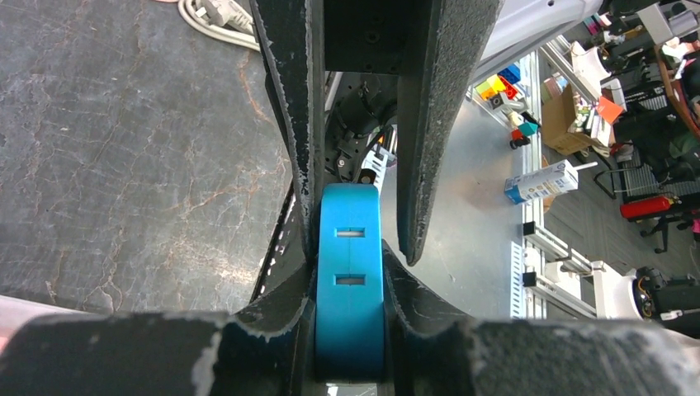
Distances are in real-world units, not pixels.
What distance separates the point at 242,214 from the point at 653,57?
4534 millimetres

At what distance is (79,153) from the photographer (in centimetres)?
33.2

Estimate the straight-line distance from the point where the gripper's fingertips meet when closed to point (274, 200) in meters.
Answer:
0.306

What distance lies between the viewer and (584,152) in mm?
3073

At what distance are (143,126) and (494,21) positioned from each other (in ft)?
1.260

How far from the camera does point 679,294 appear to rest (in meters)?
0.739

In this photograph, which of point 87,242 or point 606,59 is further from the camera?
point 606,59

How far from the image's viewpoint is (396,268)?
0.107m

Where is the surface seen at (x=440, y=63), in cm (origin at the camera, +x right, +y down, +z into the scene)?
(2.1, -3.4, 8.9)

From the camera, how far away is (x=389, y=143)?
584 mm

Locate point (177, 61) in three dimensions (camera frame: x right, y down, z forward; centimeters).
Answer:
(-20.7, -16.0, 41.3)

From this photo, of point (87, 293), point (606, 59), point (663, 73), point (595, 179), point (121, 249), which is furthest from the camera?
point (595, 179)

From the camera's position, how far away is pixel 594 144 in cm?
274.0

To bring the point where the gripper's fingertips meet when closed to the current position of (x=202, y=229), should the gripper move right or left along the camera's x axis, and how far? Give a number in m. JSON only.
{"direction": "left", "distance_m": 0.161}

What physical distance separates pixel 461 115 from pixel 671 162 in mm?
3571

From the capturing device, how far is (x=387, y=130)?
1.888ft

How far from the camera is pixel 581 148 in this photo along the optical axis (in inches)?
109.93

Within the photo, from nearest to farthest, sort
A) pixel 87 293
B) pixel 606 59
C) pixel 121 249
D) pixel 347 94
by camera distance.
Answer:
pixel 87 293 → pixel 121 249 → pixel 347 94 → pixel 606 59

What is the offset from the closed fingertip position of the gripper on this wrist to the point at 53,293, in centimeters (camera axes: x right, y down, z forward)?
(-25.0, 6.0, 14.5)

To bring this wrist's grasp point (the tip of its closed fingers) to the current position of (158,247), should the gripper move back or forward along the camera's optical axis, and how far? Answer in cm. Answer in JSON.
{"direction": "forward", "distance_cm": 20.0}

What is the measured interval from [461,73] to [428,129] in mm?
16

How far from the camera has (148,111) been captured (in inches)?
14.92

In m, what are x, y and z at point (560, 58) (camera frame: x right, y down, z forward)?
(0.668, -0.456, 1.152)

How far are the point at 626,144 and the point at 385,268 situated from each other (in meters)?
4.210

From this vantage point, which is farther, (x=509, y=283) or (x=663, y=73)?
(x=663, y=73)

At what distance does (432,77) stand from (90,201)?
356 mm

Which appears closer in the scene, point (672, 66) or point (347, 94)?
point (347, 94)
